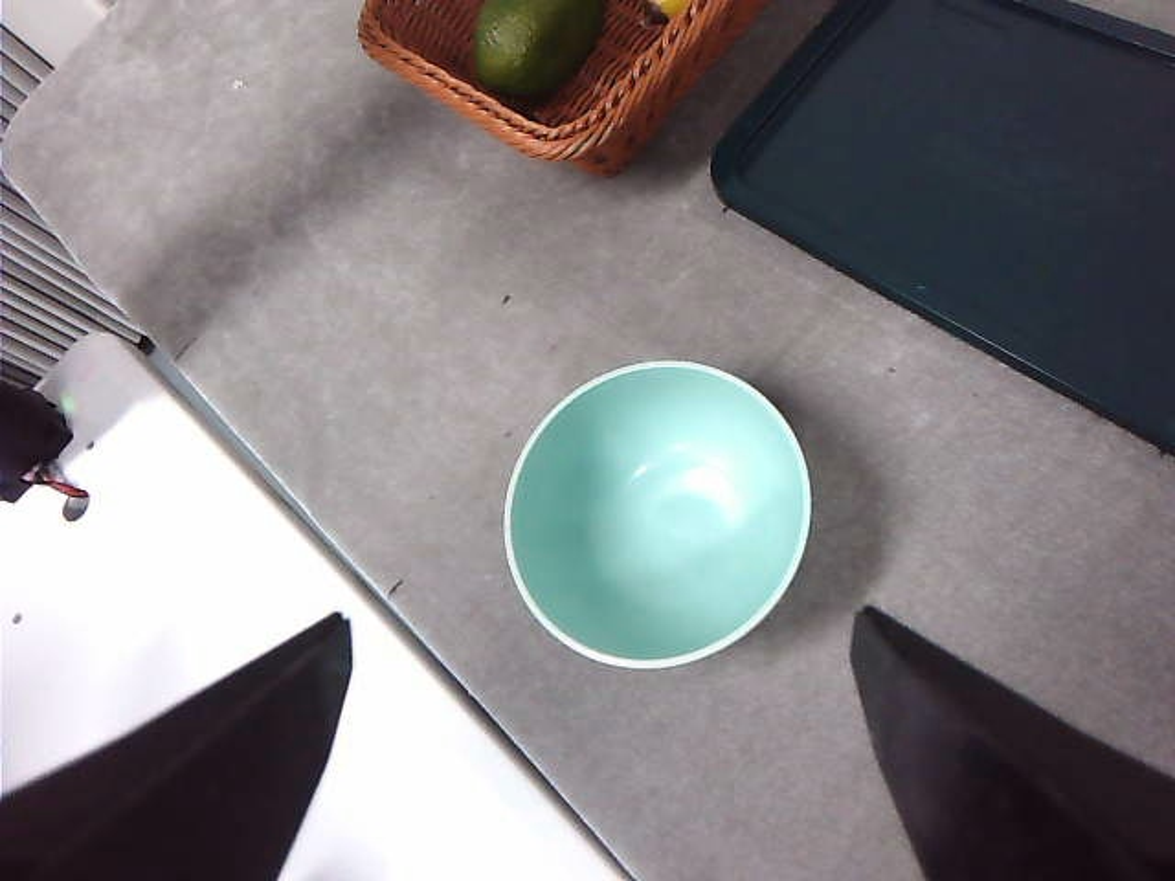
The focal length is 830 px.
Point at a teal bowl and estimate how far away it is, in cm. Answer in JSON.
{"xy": [658, 512], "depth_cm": 36.4}
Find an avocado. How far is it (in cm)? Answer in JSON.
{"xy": [531, 35], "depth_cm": 41.7}
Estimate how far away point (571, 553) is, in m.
0.349
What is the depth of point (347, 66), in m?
0.545
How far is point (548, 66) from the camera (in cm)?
43.2
